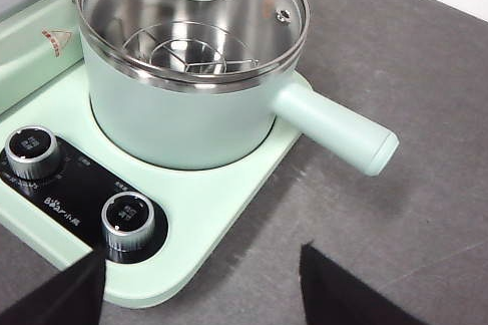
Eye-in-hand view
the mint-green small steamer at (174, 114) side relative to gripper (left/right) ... Left
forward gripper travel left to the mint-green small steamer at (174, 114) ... 17.3 cm
